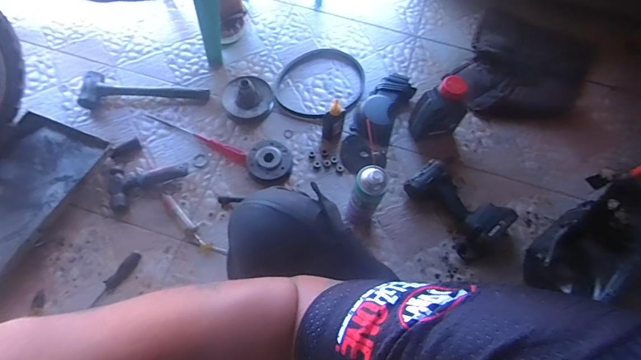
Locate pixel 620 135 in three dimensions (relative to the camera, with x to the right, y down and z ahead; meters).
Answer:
(0.800, -0.119, 1.007)

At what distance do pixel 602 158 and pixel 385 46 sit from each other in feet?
2.215

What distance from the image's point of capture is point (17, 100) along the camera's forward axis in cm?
95.1

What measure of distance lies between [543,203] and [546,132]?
21.9cm

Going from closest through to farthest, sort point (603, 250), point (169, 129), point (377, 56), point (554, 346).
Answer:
point (554, 346) < point (603, 250) < point (169, 129) < point (377, 56)

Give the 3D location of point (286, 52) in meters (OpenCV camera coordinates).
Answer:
(-0.101, -0.382, 1.131)

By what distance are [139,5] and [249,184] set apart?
0.720m

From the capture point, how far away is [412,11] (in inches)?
48.95

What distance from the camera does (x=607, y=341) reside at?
0.586 feet

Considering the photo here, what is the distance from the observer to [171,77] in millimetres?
1071

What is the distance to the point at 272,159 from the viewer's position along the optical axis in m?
0.933

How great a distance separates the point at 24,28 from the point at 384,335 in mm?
1370

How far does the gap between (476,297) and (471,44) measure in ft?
3.617

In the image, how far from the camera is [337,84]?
1.088m

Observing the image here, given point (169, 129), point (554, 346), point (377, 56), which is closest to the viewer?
point (554, 346)

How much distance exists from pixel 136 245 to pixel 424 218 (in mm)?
681

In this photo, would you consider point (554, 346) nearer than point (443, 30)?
Yes

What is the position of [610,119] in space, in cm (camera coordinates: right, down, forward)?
(79.4, -16.6, 103.4)

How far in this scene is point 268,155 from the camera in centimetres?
93.5

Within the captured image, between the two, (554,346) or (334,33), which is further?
(334,33)

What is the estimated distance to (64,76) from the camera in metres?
1.056

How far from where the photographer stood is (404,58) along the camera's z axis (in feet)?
3.815

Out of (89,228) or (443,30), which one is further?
(443,30)
